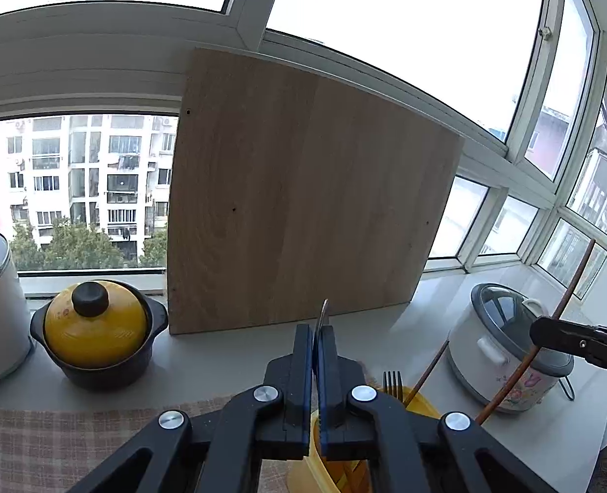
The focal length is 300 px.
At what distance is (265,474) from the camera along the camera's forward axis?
0.280m

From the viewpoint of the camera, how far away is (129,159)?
0.406m

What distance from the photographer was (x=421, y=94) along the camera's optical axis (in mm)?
556

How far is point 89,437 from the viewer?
0.238 meters

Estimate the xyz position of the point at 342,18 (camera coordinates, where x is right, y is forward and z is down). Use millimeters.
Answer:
(66, 425, -410)

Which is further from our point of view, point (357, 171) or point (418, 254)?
point (418, 254)

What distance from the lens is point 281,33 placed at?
0.395m

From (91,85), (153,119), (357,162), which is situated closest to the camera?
(91,85)

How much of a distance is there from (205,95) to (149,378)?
1.239ft

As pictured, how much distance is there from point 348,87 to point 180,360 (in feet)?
1.550

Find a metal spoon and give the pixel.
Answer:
(324, 313)

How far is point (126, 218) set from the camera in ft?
1.488

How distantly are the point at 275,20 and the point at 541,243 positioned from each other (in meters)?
1.665

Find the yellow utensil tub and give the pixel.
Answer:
[310, 486]

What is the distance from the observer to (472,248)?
953 mm

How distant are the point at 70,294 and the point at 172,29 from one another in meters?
0.361

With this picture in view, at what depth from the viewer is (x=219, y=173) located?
1.218 feet

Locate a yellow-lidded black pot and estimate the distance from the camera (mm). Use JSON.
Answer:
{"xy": [98, 330], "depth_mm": 284}

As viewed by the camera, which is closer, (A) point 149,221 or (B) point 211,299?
(B) point 211,299

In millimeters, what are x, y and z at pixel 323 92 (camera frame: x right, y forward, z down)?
(26, 386, -218)
